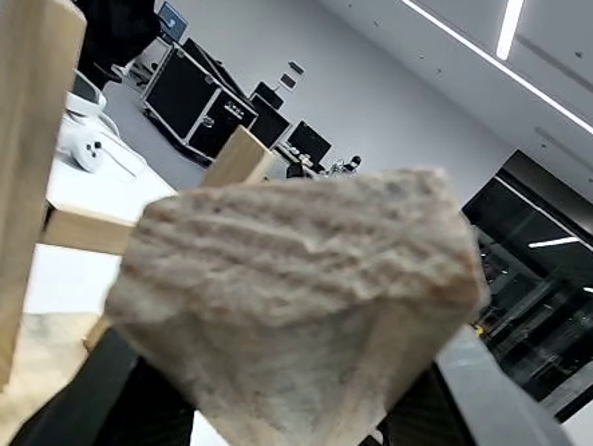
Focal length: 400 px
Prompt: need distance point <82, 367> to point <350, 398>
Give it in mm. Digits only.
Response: 44

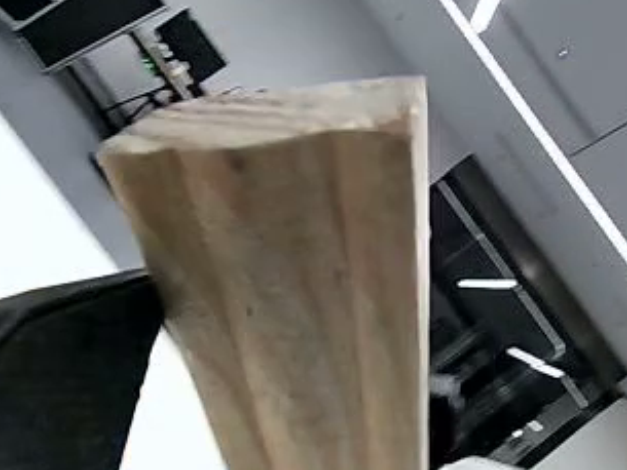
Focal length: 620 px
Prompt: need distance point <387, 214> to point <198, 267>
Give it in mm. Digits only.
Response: 27

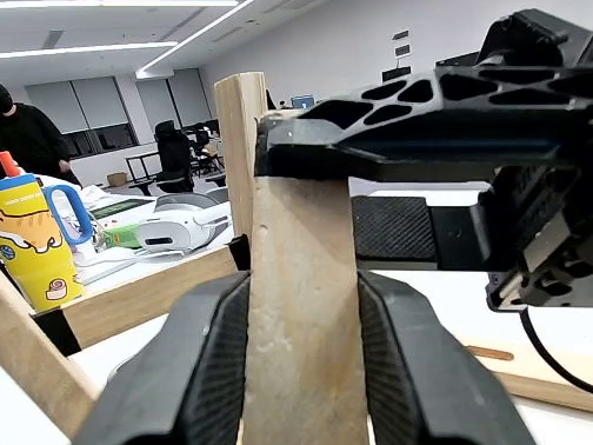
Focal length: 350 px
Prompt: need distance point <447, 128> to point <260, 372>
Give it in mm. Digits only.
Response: 72

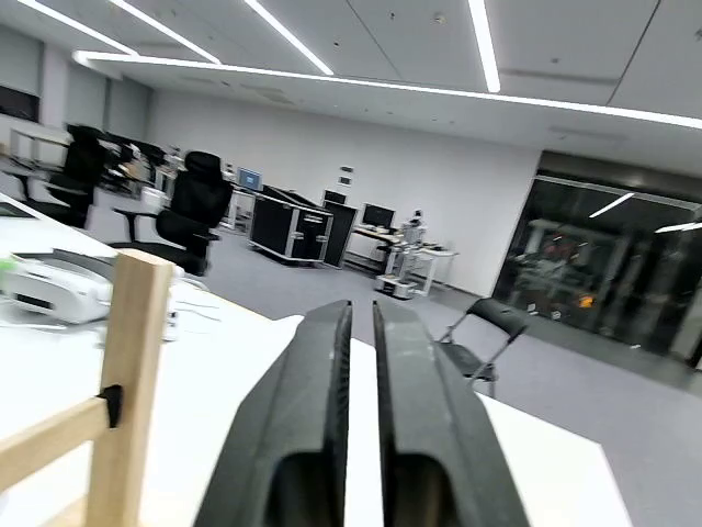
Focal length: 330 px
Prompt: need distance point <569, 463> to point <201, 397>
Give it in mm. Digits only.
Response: 574

